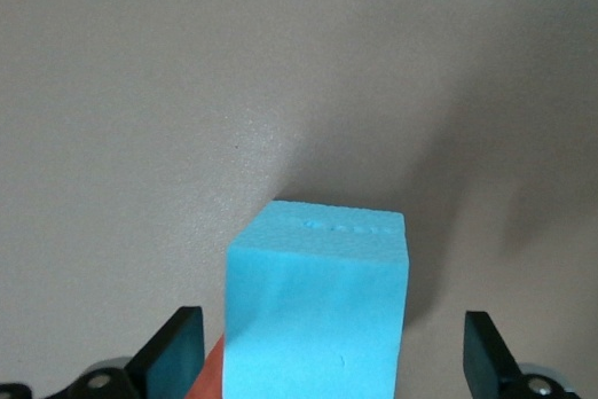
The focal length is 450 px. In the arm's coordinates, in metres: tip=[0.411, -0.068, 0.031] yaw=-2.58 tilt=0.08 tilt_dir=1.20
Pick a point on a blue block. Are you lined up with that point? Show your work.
Blue block: pixel (315, 326)
Where the gripper would land: (334, 333)
Gap right in the image ≈ -0.003 m
Gap up in the image ≈ 0.012 m
Image right, in the arm's axes = (cos(yaw), sin(yaw)) = (cos(-2.58), sin(-2.58)) = (-0.846, -0.533)
Image up, in the arm's axes = (-sin(yaw), cos(yaw)) = (0.533, -0.846)
Move = gap right · image right + gap up · image up = -0.003 · (-0.846, -0.533) + 0.012 · (0.533, -0.846) = (0.009, -0.009) m
Goal = tip + move = (0.411, -0.068) + (0.009, -0.009) = (0.420, -0.077) m
Distance to move = √(0.009² + (-0.009)²) = 0.013 m
Lined up (within 0.02 m)? 0.013 < 0.02, so yes
